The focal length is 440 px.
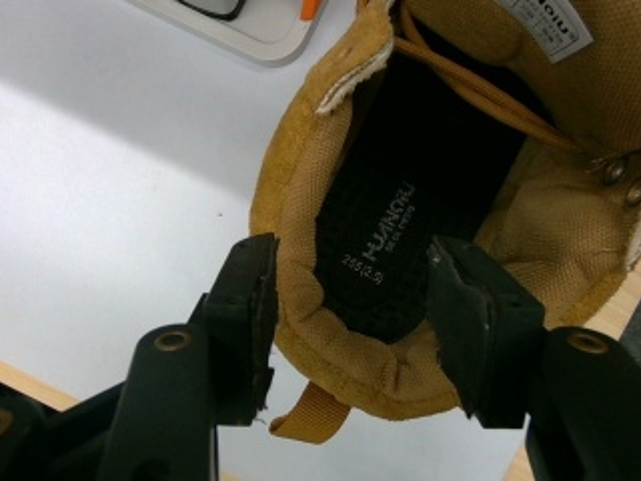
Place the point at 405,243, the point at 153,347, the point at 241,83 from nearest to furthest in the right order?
the point at 153,347 < the point at 405,243 < the point at 241,83

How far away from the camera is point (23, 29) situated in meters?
0.258

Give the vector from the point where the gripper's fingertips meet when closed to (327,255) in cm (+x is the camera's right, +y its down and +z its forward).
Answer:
(-0.4, 0.1, 9.4)

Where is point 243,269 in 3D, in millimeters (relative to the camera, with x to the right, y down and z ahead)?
(-15, 5, 82)

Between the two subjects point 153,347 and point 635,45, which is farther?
point 635,45

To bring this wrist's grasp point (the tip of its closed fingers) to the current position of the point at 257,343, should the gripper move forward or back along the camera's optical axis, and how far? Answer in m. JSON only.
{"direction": "back", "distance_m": 0.037}

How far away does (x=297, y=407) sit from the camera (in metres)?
0.132

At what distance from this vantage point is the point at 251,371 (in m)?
0.074

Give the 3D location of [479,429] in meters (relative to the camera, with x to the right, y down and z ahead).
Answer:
(0.097, 0.115, 0.265)

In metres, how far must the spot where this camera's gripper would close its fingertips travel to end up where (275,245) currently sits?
0.020

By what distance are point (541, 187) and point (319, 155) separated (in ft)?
0.277

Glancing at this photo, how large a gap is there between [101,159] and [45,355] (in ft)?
0.427

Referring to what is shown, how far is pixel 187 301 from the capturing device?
0.871ft

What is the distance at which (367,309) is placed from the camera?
20.6 centimetres

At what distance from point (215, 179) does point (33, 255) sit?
126 millimetres

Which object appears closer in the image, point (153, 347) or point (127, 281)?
point (153, 347)

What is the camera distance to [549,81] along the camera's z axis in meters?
0.127

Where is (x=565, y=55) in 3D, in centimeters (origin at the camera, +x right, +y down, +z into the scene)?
(6.2, -4.7, 10.9)

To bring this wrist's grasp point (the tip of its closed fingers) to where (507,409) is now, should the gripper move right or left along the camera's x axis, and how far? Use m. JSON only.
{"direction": "right", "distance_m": 0.024}

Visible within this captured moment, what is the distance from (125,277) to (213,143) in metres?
0.099

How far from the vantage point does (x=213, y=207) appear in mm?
261

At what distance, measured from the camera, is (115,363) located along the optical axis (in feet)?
0.888

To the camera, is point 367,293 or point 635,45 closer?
point 635,45

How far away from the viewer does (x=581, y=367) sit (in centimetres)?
6.2

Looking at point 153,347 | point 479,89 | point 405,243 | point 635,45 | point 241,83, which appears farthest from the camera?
point 241,83

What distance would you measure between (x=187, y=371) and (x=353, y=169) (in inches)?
6.25

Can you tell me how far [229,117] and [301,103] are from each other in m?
0.158
